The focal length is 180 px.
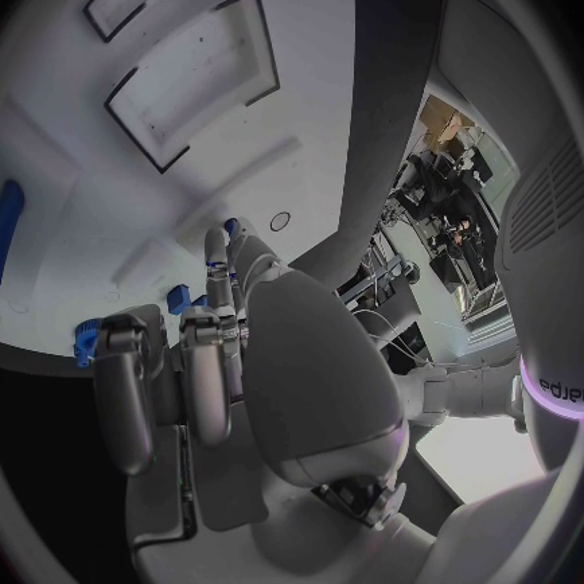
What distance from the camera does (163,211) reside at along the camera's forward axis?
97mm

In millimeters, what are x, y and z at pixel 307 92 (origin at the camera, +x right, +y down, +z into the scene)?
(11, -96, 83)

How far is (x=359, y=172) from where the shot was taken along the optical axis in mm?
184

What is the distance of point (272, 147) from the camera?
10.5 centimetres

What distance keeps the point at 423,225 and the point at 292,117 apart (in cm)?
309.5

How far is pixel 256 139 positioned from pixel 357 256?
403 millimetres

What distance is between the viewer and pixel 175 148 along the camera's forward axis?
63 mm

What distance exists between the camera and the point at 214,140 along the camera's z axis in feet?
0.271

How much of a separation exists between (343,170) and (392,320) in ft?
4.191

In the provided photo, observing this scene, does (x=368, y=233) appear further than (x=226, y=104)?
Yes

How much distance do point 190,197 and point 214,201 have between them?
0.017m

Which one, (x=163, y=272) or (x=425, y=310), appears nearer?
(x=163, y=272)

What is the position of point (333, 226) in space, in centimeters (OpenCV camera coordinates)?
(6.0, -7.5, 25.1)

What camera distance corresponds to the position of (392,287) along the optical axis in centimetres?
125.7

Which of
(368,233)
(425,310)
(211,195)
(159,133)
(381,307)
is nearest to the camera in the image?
(159,133)

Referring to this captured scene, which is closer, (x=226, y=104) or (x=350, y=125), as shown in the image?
(x=226, y=104)

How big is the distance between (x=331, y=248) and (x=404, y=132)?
0.190m

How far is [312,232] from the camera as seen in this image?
8.94 inches

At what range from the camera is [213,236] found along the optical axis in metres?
0.120

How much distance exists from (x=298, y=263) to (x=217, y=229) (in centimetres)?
16.9

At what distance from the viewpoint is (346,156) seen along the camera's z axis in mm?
151

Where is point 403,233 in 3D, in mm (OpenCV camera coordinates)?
(1873, -774, 2670)

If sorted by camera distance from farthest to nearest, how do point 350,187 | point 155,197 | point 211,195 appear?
1. point 350,187
2. point 211,195
3. point 155,197
